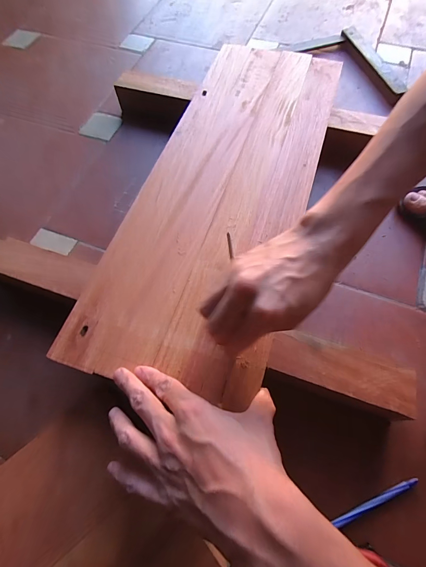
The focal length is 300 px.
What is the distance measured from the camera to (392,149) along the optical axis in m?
0.242

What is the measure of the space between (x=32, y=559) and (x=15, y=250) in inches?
14.07

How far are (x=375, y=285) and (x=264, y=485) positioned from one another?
36.0 centimetres

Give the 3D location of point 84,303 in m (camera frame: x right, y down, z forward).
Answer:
(-0.143, 0.022, 0.339)

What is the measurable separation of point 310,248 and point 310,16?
87.7cm

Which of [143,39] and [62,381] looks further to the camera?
[143,39]

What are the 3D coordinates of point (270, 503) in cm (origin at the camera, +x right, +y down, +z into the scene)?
(3.4, 13.1, 18.1)

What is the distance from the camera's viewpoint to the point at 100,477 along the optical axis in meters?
0.312

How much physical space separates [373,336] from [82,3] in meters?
1.097

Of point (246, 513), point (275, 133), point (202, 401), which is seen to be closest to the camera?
point (246, 513)

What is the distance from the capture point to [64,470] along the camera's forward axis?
312 millimetres

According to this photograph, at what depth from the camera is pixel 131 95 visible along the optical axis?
604 mm

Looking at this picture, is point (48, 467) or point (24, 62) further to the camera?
point (24, 62)

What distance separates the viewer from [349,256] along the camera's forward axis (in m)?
0.251

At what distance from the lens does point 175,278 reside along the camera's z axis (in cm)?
34.8

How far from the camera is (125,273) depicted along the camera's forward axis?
350 millimetres

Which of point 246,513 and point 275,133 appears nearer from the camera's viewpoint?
point 246,513

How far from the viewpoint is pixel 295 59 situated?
0.530 meters

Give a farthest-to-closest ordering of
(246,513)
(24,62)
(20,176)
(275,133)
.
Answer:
(24,62) → (20,176) → (275,133) → (246,513)

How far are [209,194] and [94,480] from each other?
353 mm

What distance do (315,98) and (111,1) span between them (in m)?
0.773

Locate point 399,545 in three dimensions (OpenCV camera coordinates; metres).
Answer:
(0.198, 0.278, 0.323)

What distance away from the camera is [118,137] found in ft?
2.024
